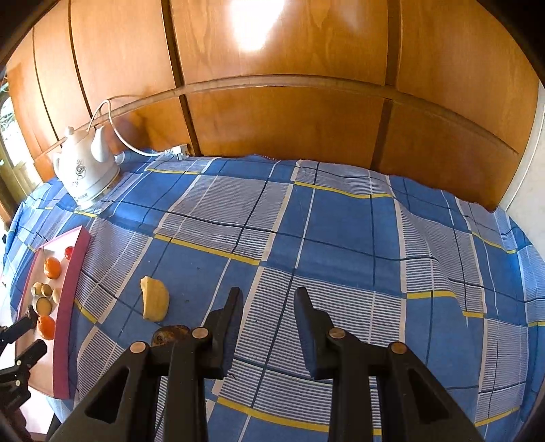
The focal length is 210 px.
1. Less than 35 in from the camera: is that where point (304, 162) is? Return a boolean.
true
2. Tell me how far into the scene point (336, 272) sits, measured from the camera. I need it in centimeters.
22.6 cm
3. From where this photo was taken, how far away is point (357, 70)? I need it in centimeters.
22.8 cm
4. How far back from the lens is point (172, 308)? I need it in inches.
8.3 in
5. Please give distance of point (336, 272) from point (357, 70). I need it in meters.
0.308 m
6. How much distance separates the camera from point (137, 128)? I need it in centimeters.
40.7 cm
